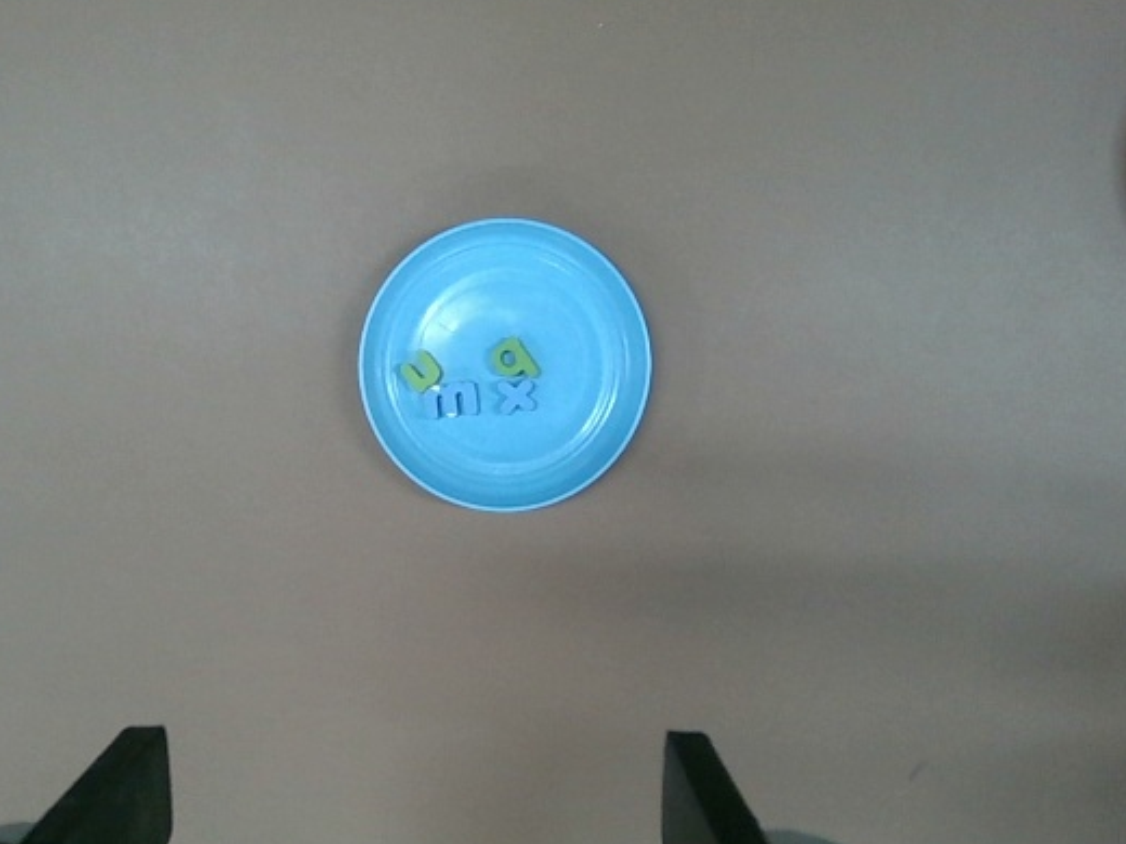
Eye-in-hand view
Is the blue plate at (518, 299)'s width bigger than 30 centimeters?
nope
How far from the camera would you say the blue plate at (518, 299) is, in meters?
0.586 meters
